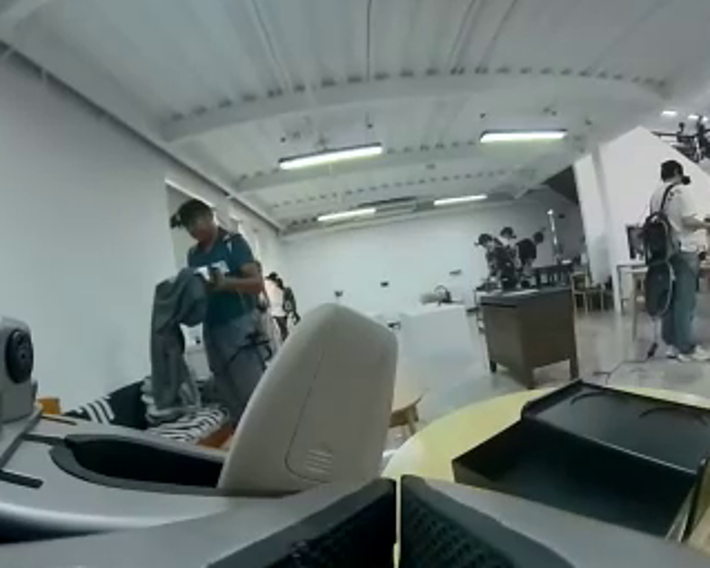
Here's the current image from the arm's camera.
Q1. Is the distance from the camera to the spot at pixel (541, 141) smaller than the distance from the camera to the spot at pixel (332, 395)? Return a boolean.
A1. false

Q2. Need to know the nearer one: the box at (599, 453) or the spot at pixel (441, 38).
A2. the box at (599, 453)

Q3. How far is the box at (599, 453) from the spot at pixel (101, 379)? Round it.
A3. 278 cm

Q4. Tell me how far into the scene the spot at pixel (250, 63) sits, measured from the camera. Round it.
A4. 252 cm

Q5. please estimate depth for the spot at pixel (461, 386)
Round it.
A5. 299 cm

Q6. Which one's nearer, the spot at pixel (101, 379) or the spot at pixel (506, 170)?
A6. the spot at pixel (101, 379)

Q7. What's the as-the-crow-flies distance from the spot at pixel (250, 63) to the spot at pixel (506, 170)? Round it.
A7. 409 cm

